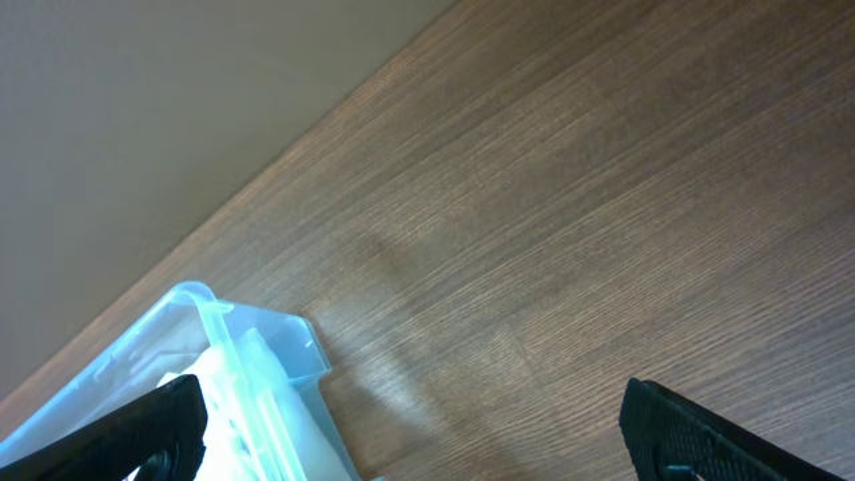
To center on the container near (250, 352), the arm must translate left.
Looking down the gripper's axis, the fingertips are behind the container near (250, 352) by 175 millimeters.
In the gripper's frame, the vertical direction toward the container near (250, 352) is down.
